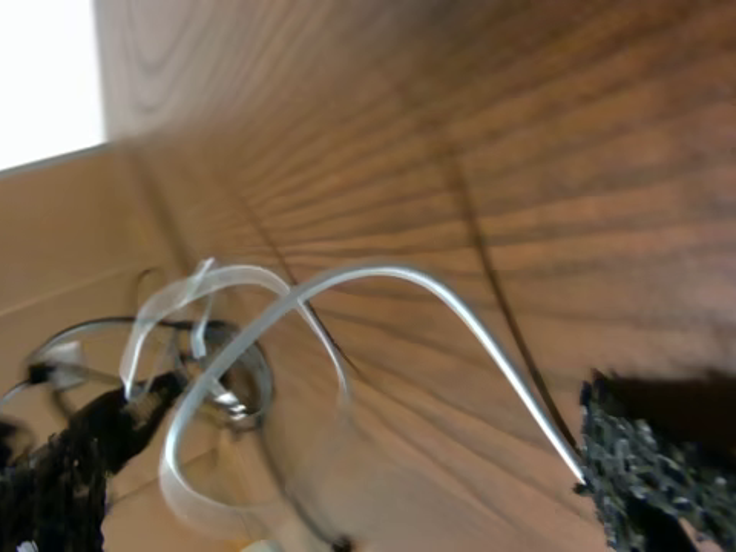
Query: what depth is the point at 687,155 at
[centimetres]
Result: It's roughly 6.8cm from the lens.
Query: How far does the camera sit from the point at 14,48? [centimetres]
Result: Roughly 45.7cm from the viewpoint.
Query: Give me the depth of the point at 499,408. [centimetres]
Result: It's about 12.5cm away.
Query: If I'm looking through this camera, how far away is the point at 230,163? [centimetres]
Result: Depth: 22.7cm.
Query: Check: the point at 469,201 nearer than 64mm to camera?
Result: no
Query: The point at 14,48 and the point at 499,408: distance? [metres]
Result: About 0.566m, straight-line.
